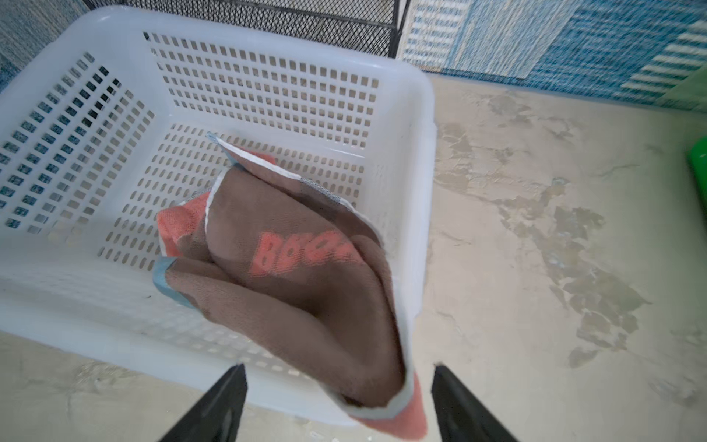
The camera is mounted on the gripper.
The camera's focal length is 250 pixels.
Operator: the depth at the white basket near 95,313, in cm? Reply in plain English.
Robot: That's 15.9 cm.
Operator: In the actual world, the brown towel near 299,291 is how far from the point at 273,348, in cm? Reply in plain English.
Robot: 4.5 cm or so.
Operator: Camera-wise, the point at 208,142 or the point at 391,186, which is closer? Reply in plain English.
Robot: The closer one is the point at 391,186.
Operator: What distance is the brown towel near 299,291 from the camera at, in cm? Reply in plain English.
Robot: Its depth is about 18.7 cm.
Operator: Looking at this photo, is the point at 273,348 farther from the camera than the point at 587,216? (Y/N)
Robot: N
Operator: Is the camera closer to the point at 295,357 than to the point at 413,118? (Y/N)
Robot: Y
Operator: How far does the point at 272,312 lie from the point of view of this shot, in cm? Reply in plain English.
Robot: The depth is 16.2 cm.
